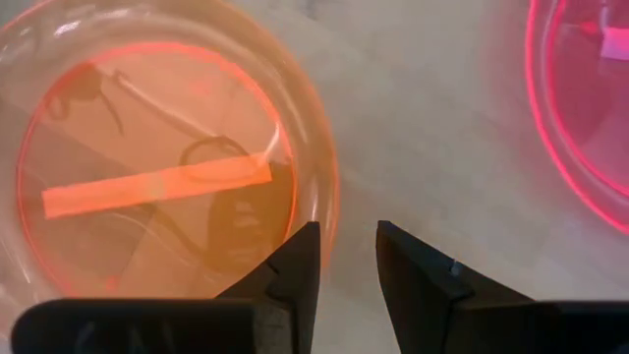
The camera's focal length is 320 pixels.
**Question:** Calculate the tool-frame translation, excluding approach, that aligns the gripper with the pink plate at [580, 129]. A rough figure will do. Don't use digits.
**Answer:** Right by ninety-six millimetres; up by thirty millimetres.

